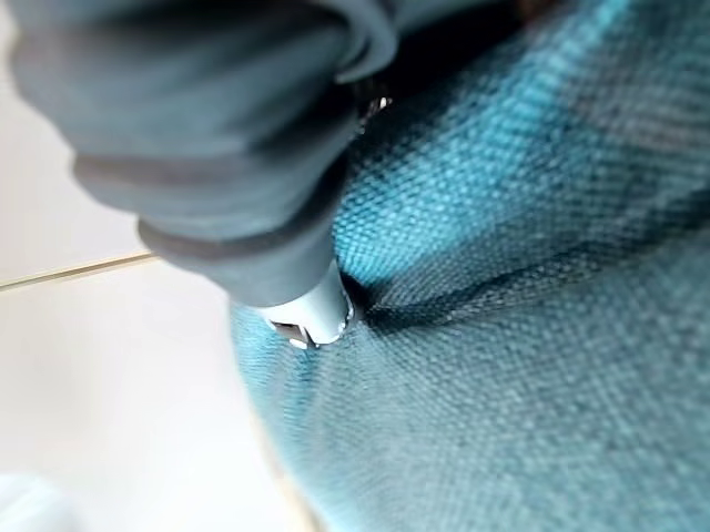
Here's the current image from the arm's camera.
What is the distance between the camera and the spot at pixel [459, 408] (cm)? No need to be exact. Around 10 centimetres.
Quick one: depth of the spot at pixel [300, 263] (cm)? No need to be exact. 7 centimetres or so.
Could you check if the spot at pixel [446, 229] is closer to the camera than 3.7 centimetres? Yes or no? No.
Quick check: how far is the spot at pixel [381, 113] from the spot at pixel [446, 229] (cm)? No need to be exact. About 3 centimetres apart.
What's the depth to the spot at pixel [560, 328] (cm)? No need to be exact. About 7 centimetres from the camera.
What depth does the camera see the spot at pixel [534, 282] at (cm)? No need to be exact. Approximately 8 centimetres.
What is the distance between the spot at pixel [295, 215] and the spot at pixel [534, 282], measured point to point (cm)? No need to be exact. About 5 centimetres.
